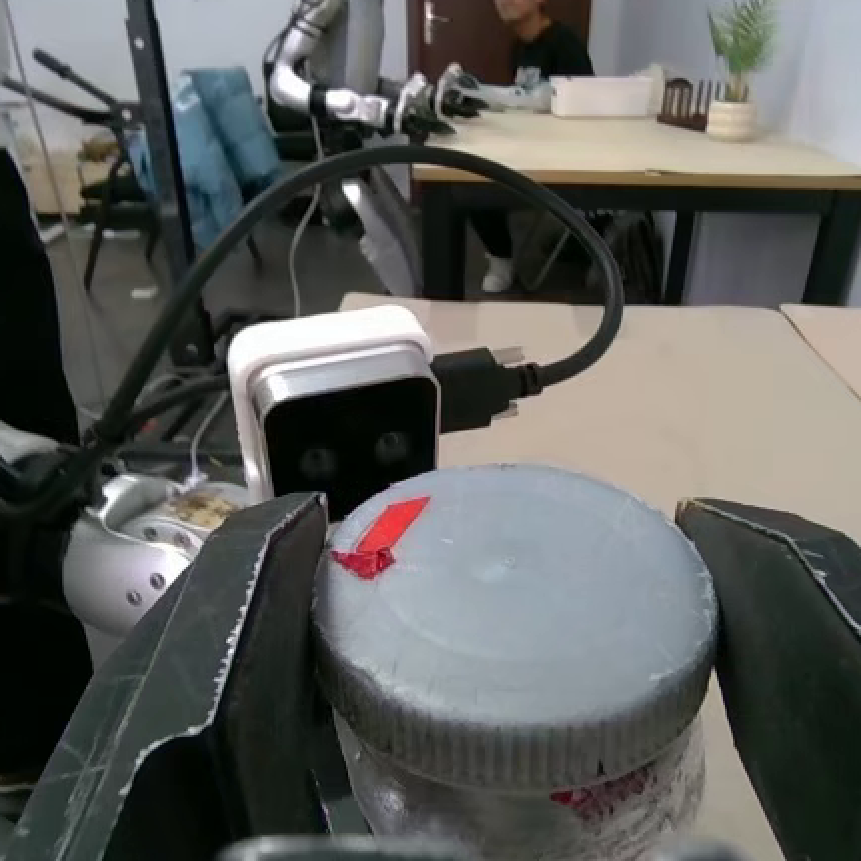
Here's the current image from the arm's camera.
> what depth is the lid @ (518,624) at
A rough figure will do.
8cm
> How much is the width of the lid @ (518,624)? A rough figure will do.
4cm
